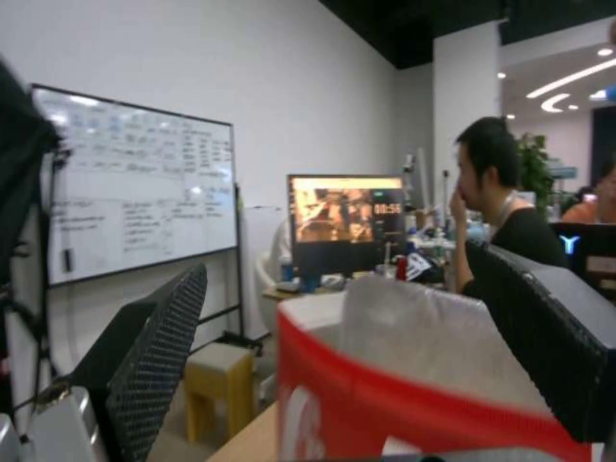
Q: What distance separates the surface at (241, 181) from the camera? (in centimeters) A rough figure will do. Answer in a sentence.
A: The camera sees the surface at (241, 181) at a depth of 307 centimeters.
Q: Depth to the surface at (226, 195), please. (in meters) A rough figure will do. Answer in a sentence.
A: The surface at (226, 195) sits 2.84 meters from the camera.
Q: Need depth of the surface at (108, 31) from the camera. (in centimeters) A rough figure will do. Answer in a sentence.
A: The depth of the surface at (108, 31) is 209 centimeters.
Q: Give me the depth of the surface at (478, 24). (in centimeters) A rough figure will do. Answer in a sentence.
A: The surface at (478, 24) appears at a camera distance of 496 centimeters.
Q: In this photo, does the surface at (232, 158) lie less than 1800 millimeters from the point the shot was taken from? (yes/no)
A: no
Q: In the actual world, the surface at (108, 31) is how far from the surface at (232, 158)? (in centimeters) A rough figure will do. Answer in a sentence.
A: The surface at (108, 31) and the surface at (232, 158) sit about 115 centimeters from each other.
